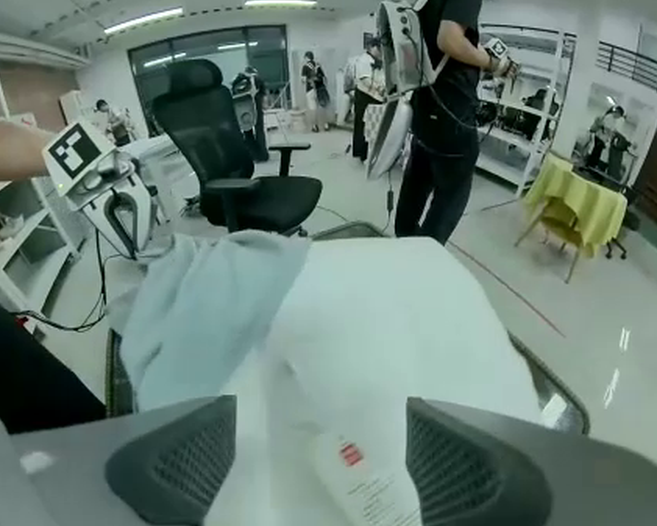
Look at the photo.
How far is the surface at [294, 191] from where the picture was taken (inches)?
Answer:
approx. 46.8 in
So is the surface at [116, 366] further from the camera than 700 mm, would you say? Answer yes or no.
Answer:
no
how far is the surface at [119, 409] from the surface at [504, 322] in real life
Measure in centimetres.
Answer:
approx. 158.8 cm
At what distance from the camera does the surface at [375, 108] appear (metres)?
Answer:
approx. 2.305 m
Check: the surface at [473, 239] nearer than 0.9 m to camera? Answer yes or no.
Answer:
no
